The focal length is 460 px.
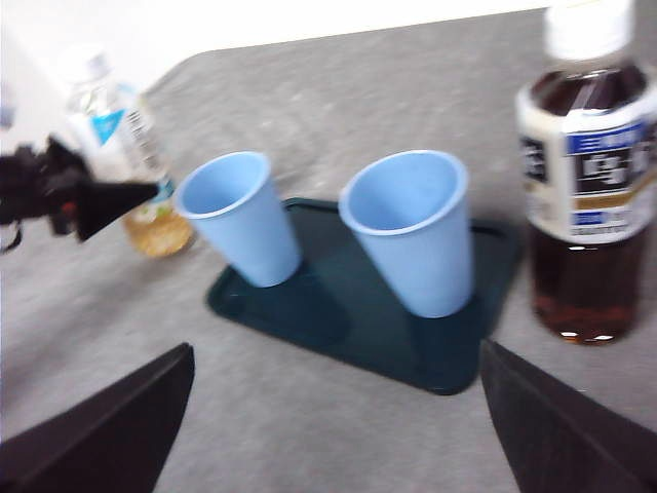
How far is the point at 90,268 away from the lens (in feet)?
1.83

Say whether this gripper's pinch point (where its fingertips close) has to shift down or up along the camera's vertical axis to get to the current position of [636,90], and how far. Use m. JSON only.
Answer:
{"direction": "up", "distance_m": 0.093}

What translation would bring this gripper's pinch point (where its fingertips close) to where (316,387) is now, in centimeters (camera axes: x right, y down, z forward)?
(-1.6, 7.7, 22.3)

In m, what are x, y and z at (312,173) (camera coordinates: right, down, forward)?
(-0.029, -0.085, 0.546)

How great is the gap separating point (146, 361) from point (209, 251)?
13.3 centimetres

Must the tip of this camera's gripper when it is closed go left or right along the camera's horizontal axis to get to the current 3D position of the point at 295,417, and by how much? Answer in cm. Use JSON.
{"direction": "left", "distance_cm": 3.1}

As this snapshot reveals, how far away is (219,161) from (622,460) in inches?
15.10

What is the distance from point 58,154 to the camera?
0.41 metres

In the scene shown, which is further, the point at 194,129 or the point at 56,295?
the point at 194,129

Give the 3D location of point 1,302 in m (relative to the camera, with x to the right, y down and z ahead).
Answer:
(-0.413, 0.071, 0.572)

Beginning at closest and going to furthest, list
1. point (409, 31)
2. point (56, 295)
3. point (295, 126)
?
point (56, 295), point (295, 126), point (409, 31)

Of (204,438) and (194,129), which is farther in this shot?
(194,129)

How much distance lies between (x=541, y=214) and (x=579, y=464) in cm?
18.2

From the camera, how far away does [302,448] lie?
12.52 inches

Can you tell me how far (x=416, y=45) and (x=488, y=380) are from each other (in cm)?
65.7

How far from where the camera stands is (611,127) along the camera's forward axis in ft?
0.63

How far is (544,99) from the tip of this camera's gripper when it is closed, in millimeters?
155

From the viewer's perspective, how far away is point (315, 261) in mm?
437

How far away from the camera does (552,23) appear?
19.0cm

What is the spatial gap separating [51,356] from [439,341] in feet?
1.27

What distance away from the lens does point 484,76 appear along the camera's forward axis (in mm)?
565

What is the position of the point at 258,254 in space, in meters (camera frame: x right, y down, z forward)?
(-0.067, 0.008, 0.396)

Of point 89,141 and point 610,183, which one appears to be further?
point 89,141

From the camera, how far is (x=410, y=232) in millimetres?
274

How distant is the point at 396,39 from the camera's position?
28.28 inches

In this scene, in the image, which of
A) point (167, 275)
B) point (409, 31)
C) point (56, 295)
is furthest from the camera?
point (409, 31)

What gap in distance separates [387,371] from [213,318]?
0.603ft
